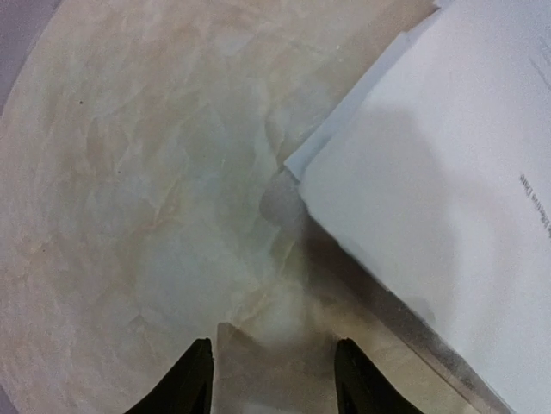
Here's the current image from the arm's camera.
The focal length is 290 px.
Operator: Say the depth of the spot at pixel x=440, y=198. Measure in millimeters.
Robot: 81
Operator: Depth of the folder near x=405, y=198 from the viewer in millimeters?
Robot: 84
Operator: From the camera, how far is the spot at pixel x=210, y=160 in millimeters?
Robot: 104
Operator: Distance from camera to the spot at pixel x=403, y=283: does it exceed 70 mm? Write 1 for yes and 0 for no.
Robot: 1
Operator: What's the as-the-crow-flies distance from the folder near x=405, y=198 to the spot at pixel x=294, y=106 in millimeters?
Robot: 47
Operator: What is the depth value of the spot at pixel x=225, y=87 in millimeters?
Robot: 102
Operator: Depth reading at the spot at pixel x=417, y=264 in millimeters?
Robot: 85
